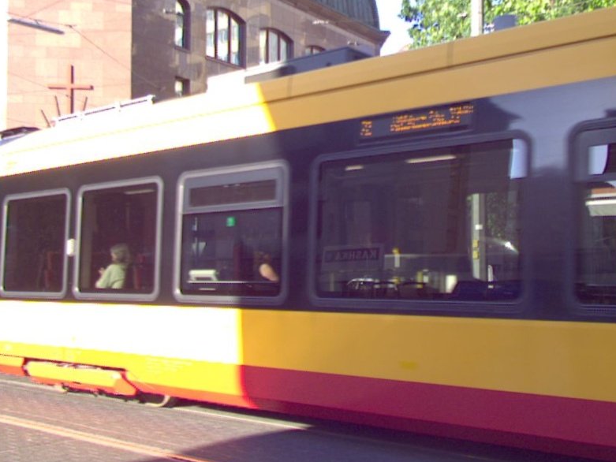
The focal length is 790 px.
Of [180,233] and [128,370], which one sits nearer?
[128,370]

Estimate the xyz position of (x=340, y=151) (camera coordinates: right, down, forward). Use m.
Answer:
(0.28, -0.65, 6.69)

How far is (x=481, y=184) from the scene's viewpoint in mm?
8292

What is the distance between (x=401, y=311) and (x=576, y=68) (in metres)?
2.16

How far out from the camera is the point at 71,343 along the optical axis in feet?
29.9

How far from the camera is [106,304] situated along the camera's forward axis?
28.3ft

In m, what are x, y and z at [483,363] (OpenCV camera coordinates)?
(1.28, 0.94, 5.68)

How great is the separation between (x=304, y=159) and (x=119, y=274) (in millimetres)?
2880

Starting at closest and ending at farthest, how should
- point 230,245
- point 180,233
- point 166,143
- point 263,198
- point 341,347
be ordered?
point 341,347
point 263,198
point 230,245
point 166,143
point 180,233

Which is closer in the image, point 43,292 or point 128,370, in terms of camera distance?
point 128,370

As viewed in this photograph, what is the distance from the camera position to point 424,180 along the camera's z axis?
7196 mm

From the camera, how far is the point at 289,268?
9327mm

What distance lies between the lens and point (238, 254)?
294 inches

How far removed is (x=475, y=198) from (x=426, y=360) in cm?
295

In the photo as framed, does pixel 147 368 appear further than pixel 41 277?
No

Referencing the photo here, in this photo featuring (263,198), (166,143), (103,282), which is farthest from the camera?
(103,282)

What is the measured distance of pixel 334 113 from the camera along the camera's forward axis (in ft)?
22.2

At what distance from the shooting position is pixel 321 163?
685 cm

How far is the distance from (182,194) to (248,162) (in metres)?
4.04

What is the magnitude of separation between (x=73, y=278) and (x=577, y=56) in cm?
711

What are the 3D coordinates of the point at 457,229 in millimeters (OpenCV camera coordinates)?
(1489, -13, 7778)

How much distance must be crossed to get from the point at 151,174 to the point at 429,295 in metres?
3.65

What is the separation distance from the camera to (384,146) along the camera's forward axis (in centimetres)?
641
